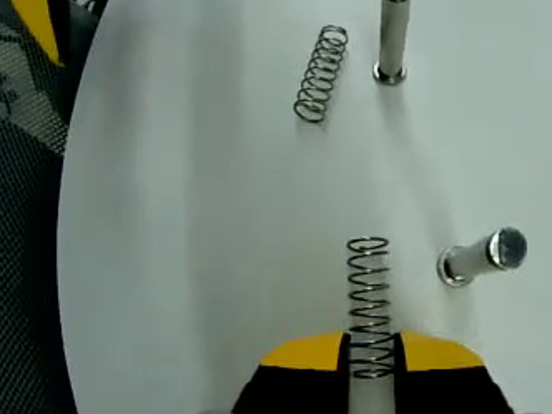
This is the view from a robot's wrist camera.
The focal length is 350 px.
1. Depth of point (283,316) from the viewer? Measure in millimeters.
I'd estimate 142 mm.
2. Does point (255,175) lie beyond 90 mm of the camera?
Yep.
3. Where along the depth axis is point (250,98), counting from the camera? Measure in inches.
Estimated at 6.8 in.
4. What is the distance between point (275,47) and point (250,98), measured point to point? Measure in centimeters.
That's roughly 3.5 cm.
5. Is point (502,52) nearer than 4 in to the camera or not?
Nope.
